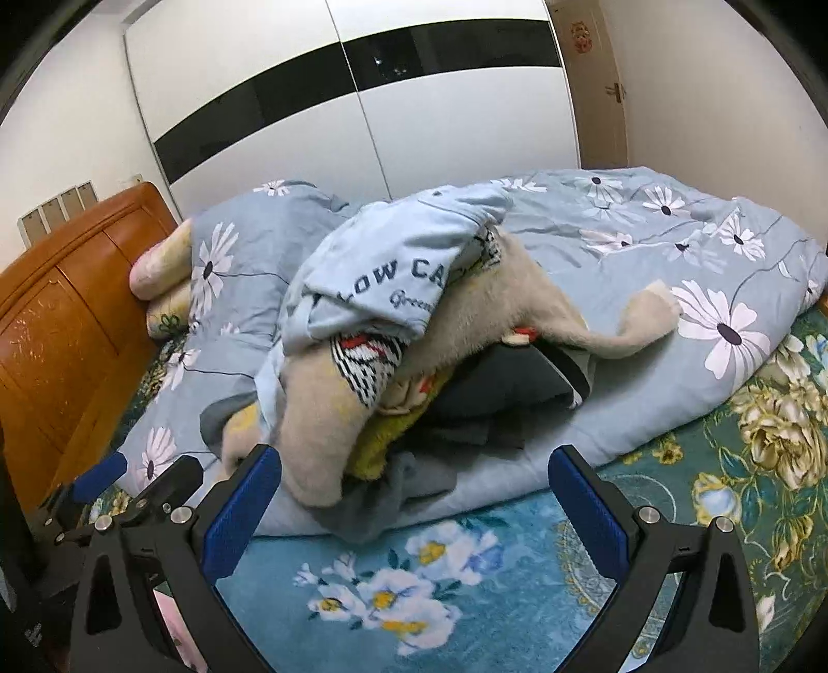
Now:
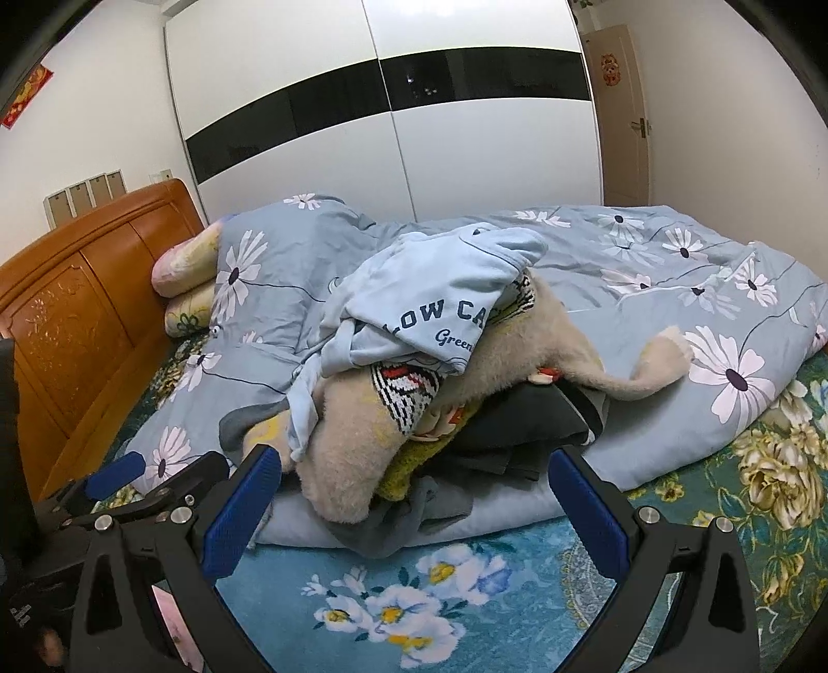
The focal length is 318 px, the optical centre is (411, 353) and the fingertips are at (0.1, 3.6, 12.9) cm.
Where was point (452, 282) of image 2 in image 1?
[405, 241]
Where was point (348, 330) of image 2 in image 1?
[306, 304]
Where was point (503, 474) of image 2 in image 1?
[485, 445]
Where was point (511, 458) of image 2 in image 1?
[492, 427]
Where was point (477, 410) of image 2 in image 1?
[449, 377]
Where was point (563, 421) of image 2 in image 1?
[545, 382]
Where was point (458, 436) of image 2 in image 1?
[431, 406]
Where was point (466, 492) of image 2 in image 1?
[448, 466]
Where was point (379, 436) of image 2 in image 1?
[339, 410]
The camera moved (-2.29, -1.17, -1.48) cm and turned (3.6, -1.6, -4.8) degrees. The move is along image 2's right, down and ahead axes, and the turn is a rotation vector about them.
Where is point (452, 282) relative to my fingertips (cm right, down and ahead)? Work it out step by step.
Match in image 1: (405, 241)
Lens distortion: small
Without the rotation = (405, 241) rotated by (-3.6, 1.6, 4.8) degrees = (422, 263)
Disparity in x = 422 - 452 = -30 px
Pixels from centre = 422 - 411 = 11 px
Depth = (focal length * move right - pixels from centre * move ahead) / disparity = (318 * (-2.29) - 11 * (-1.48)) / (-30) = (-728.22 - (-16.28)) / (-30) = -711.94 / (-30) = 23.7 cm
Right of the camera = (x - centre x) * depth / focal length = (452 - 411) * 23.7 / 318 = 3.1 cm
Down from the camera = (y - centre y) * depth / focal length = (282 - 353) * 23.7 / 318 = -5.3 cm
Offset = (right, down, depth) - fingertips = (3.1, -5.3, 23.7) - (0.1, 3.6, 12.9) = (3.0, -8.9, 10.8) cm
Between the fingers? no
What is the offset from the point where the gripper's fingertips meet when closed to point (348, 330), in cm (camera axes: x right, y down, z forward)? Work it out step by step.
Match in image 1: (306, 304)
Lens distortion: too large to triangulate
Depth by eye ~ 28.1 cm
Right of the camera = (x - centre x) * depth / focal length = (348 - 411) * 28.1 / 318 = -5.6 cm
Down from the camera = (y - centre y) * depth / focal length = (330 - 353) * 28.1 / 318 = -2.0 cm
Offset = (right, down, depth) - fingertips = (-5.6, -2.0, 28.1) - (0.1, 3.6, 12.9) = (-5.7, -5.6, 15.2) cm
Between the fingers? no
